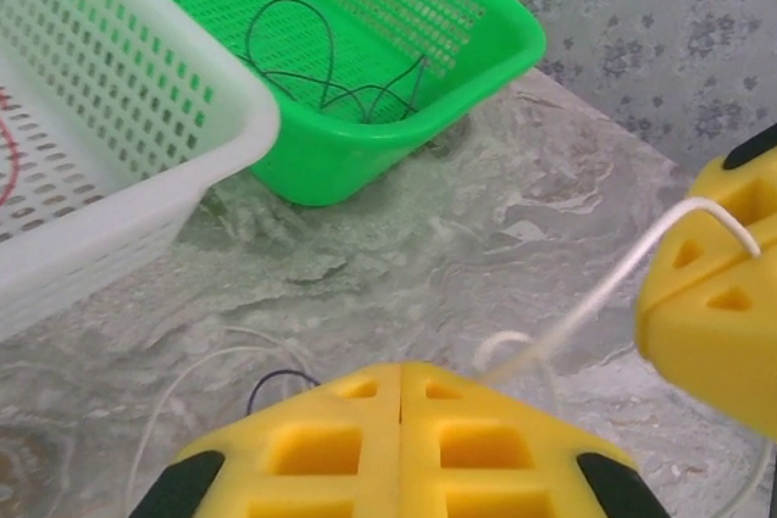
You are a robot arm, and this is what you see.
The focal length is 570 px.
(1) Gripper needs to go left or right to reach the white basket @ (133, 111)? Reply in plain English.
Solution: That's left.
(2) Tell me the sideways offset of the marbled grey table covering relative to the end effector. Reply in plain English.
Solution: Looks like 71mm right.
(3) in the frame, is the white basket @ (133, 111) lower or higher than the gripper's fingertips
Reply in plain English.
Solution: The white basket @ (133, 111) is higher in the frame.
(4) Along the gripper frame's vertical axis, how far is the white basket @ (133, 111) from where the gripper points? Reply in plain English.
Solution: Move 22mm down.
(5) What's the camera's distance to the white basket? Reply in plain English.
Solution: Estimated at 297mm.
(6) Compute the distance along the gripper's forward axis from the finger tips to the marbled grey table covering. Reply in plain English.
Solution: About 283mm.
